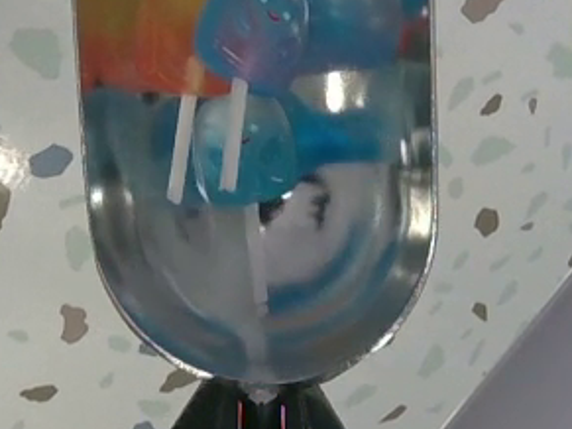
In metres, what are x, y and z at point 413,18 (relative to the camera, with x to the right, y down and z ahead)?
(0.021, -0.032, 0.130)

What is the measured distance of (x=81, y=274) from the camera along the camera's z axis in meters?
0.307

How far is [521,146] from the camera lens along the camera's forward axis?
0.389 metres

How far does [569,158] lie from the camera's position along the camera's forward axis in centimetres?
41.0

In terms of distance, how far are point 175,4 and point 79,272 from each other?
0.653 feet

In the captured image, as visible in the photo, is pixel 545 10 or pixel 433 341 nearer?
pixel 545 10

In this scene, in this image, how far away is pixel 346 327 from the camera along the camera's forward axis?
125 millimetres

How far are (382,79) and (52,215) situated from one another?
0.630 feet

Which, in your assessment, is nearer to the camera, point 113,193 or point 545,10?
point 113,193

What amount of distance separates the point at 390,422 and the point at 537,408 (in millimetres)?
106

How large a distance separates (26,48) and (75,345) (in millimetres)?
125

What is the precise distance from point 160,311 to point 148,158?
25mm

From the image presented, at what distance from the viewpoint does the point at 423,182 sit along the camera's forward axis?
130mm

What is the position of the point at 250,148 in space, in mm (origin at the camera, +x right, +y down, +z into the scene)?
(-6, -10, 126)

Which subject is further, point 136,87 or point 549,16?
point 549,16

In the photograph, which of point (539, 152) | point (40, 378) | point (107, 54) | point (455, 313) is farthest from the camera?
point (455, 313)

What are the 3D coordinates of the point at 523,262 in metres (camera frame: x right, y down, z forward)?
(0.132, 0.027, 0.432)

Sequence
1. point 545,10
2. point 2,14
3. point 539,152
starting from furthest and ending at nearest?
point 539,152, point 545,10, point 2,14

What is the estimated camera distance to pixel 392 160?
0.129m

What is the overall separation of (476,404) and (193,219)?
1.310ft

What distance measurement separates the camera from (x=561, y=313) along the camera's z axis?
48.0cm

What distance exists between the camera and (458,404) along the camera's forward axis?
1.527ft

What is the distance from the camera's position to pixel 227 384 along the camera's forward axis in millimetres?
123
